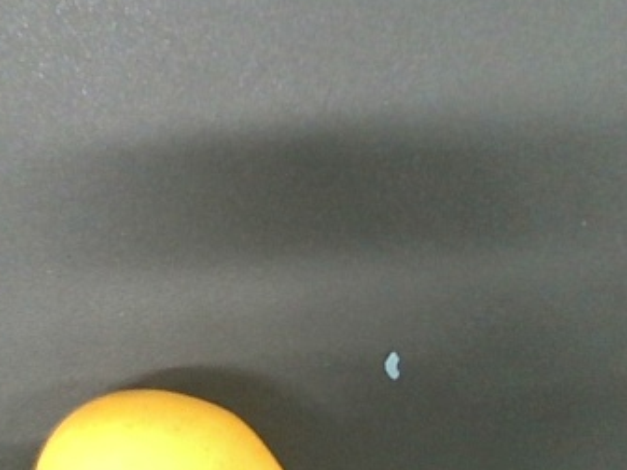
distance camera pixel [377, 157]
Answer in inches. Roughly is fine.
It's about 6 in away.
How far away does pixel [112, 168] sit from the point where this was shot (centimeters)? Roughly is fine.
16 cm, roughly.
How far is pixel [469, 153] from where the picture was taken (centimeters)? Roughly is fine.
It's 16 cm away.
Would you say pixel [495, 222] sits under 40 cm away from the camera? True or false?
true
